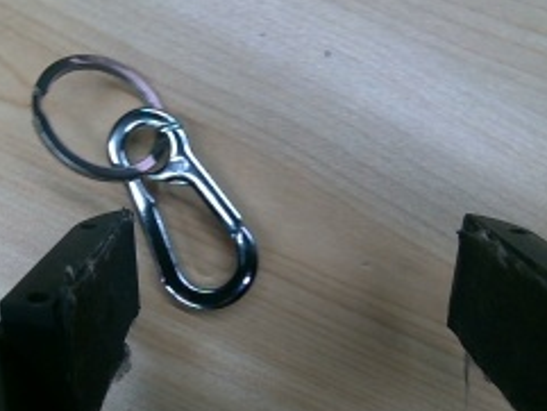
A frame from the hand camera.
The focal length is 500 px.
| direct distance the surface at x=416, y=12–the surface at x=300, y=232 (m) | 0.062 |
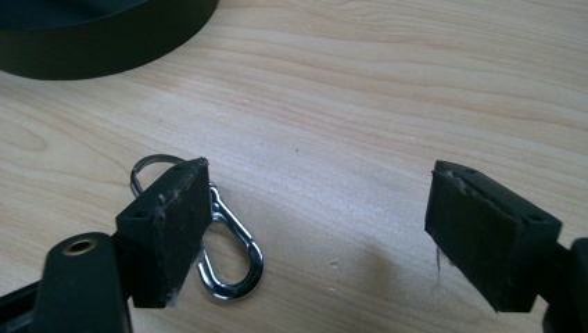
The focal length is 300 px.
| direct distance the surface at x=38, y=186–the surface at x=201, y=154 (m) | 0.067 |
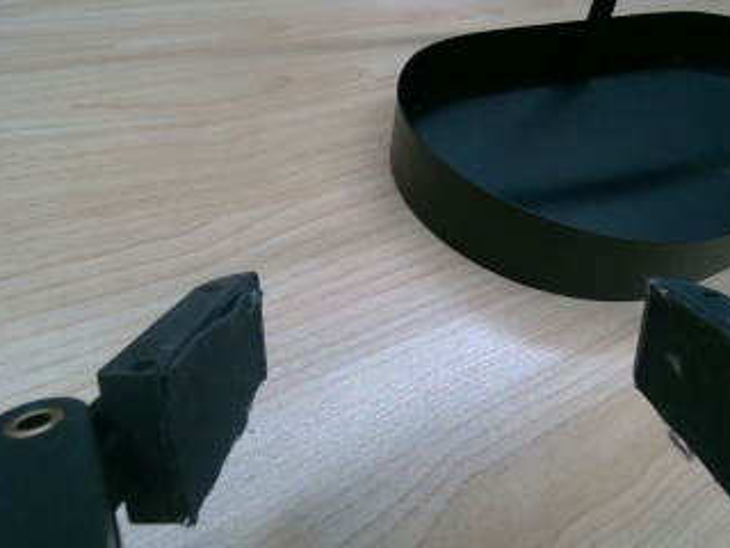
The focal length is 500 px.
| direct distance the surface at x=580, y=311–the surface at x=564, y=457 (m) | 0.056 |
